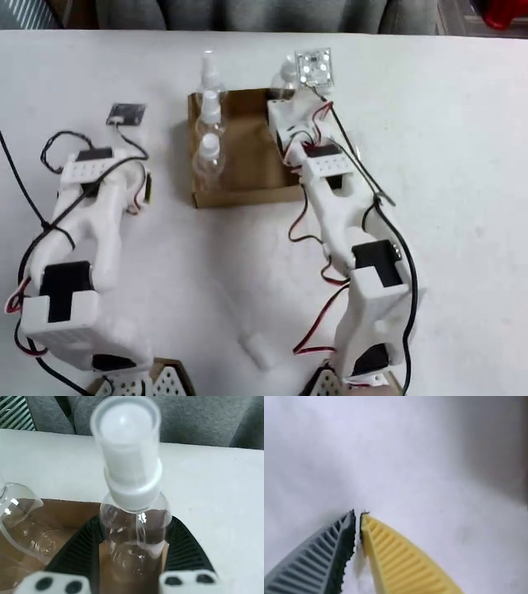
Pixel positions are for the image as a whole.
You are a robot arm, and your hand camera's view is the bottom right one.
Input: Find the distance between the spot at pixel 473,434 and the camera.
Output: 13.0 cm.
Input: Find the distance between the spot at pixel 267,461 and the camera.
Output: 13.2 cm.
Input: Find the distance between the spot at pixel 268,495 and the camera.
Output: 13.8 cm.
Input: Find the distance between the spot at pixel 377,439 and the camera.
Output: 13.1 cm.
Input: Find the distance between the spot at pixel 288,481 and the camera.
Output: 13.6 cm.
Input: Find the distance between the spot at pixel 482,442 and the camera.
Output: 13.2 cm.
